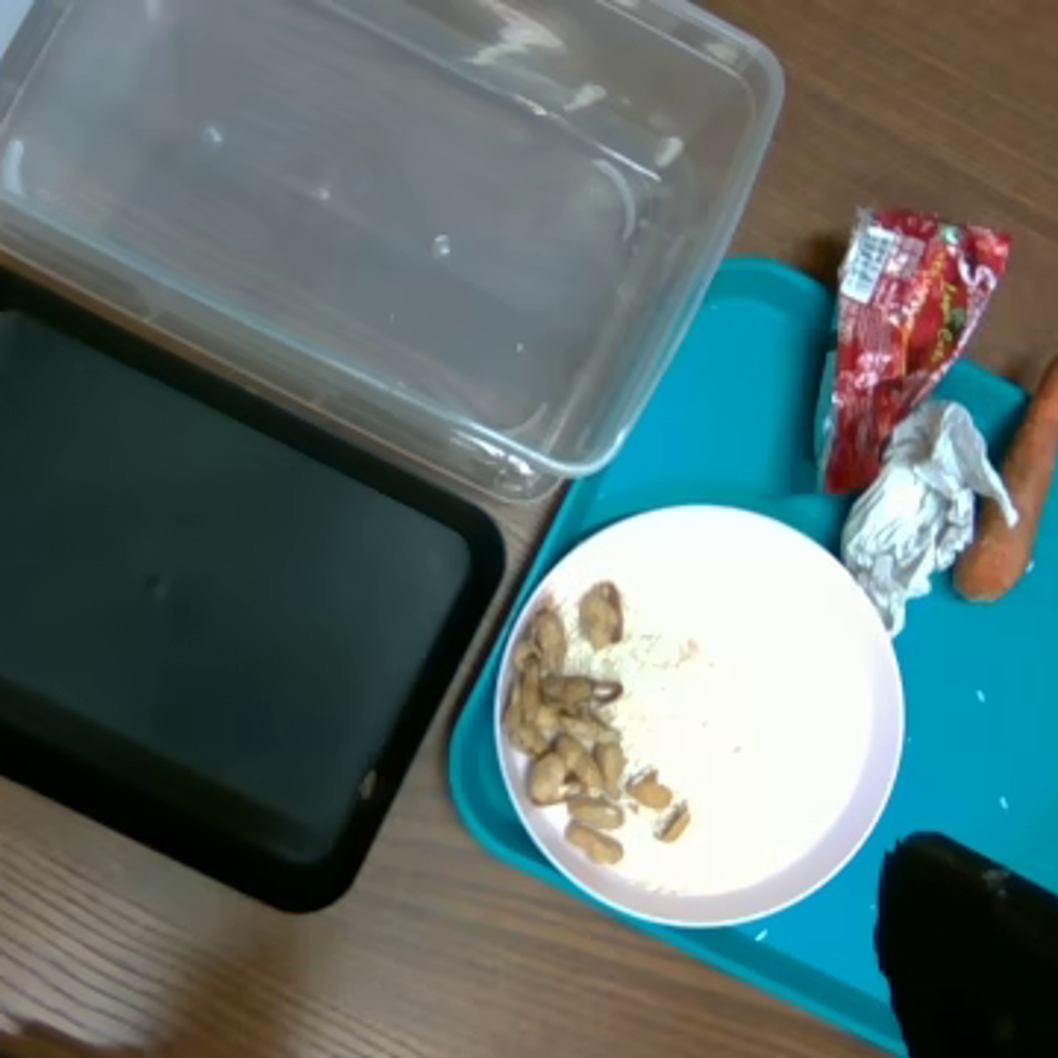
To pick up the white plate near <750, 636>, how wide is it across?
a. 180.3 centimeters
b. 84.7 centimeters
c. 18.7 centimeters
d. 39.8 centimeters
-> c.
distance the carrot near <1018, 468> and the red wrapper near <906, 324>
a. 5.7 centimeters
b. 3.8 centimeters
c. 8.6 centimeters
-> c.
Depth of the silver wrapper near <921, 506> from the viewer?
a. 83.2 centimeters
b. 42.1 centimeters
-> b.
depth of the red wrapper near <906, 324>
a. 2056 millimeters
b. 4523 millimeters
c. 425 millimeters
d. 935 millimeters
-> c.
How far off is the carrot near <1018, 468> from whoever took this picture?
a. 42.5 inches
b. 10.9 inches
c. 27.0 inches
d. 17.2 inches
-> d.
